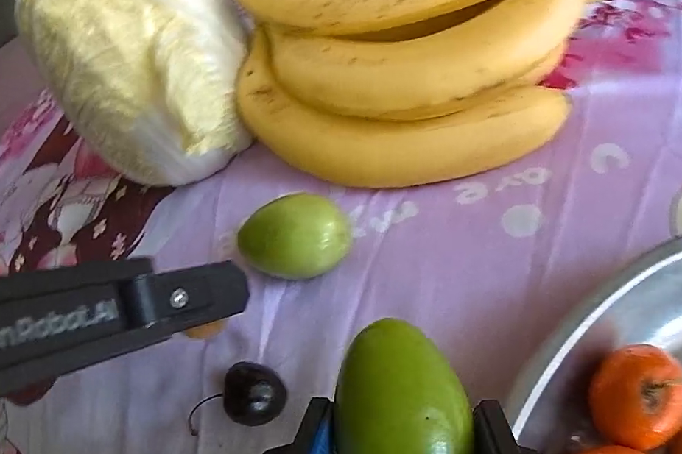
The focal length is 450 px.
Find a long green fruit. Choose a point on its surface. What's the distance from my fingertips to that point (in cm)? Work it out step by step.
Where the fingertips would meet: at (403, 416), depth ≈ 12.9 cm
Long green fruit: at (403, 432), depth ≈ 9.8 cm
Ahead = object depth - fingertip depth = 9.8 - 12.9 = -3.1 cm
Right of the fingertips ≈ 0.0 cm
Down from the fingertips ≈ -0.5 cm
Total distance = √(ahead² + right² + down²) = √((-3.1)² + 0.0² + (-0.5)²) = 3.1 cm
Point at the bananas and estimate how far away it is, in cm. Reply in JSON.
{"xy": [414, 68], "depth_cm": 17.7}
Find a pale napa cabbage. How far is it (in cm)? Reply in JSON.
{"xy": [134, 45], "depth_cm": 14.6}
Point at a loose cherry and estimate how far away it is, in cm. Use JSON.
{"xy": [253, 393], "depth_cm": 17.6}
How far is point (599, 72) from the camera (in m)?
0.227
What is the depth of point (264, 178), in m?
0.240
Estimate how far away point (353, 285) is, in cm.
20.3
